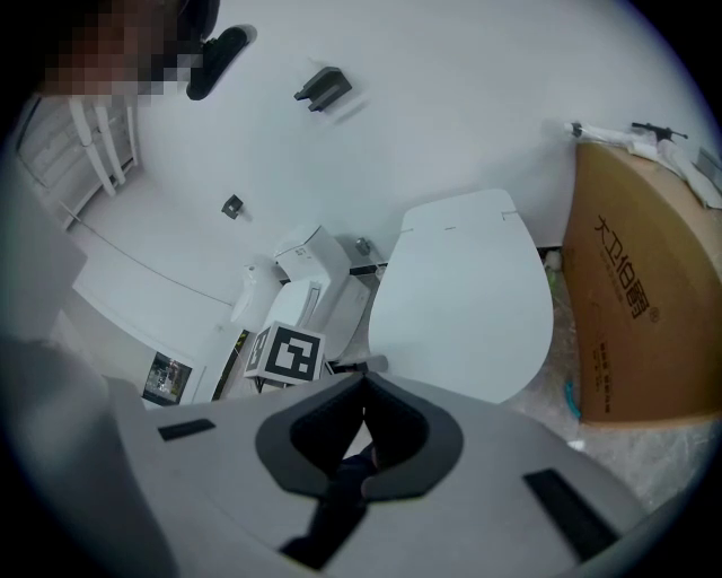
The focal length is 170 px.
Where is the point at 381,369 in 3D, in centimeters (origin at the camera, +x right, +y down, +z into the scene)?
(2.4, 12.3, 25.3)

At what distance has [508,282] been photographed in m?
0.33

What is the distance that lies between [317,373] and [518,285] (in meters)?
0.44

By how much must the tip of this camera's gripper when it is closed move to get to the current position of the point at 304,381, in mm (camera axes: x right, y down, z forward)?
(-58, 40, 54)

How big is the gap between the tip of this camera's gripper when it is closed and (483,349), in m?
0.32

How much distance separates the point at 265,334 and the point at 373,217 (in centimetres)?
88.1

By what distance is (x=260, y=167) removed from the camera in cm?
78.4

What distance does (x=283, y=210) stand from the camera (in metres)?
1.05

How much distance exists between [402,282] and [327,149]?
700 millimetres

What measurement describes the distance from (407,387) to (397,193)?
85.2cm

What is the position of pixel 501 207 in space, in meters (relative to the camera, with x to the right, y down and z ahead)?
(0.437, -0.274, 0.432)

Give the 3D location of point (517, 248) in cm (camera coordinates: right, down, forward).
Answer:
(39.2, -11.1, 35.0)

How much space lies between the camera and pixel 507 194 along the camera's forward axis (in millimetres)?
438

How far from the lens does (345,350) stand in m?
1.10

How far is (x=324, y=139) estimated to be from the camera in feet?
1.96

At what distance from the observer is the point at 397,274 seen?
1.732 feet

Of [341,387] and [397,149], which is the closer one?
[341,387]

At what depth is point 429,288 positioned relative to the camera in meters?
0.44

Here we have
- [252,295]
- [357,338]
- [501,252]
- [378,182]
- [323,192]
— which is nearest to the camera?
[501,252]

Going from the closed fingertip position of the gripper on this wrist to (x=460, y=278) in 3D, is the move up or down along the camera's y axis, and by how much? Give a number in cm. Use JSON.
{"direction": "up", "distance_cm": 8.8}

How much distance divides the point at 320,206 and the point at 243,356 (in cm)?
202.0

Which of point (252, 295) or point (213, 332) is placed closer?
point (252, 295)

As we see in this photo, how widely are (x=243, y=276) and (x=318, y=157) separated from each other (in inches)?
56.23

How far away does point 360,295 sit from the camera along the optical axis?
1.20 m

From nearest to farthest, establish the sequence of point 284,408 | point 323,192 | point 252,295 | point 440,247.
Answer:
point 284,408 < point 440,247 < point 323,192 < point 252,295

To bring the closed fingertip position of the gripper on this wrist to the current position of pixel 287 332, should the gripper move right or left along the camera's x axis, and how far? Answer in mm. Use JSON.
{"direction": "left", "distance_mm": 82}

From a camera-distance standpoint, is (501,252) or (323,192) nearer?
(501,252)
